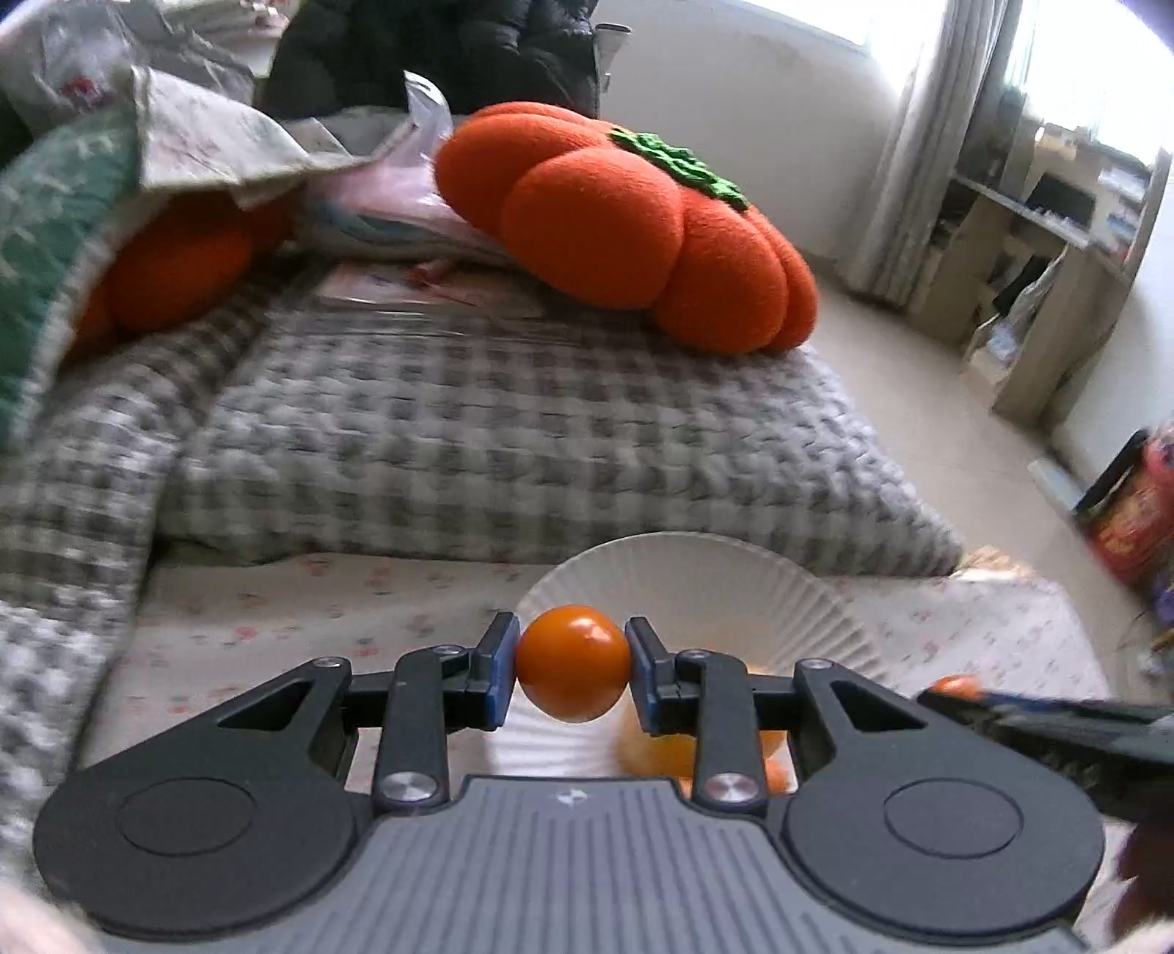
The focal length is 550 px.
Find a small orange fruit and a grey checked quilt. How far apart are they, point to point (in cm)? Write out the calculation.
Small orange fruit: at (572, 657), depth: about 12.8 cm
Grey checked quilt: at (271, 428), depth: about 29.7 cm
Gap across the image: about 20.1 cm
Depth gap = 29.7 - 12.8 = 16.9 cm
Total distance = sqrt(gap across the image^2 + depth gap^2) = sqrt(20.1^2 + 16.9^2) = 26.3 cm
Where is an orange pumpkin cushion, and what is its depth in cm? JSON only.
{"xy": [617, 216], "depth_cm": 32.6}
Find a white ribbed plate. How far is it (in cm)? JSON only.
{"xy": [723, 594], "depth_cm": 30.3}
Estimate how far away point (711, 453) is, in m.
0.344
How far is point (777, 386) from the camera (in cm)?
41.2
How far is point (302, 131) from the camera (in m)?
0.492
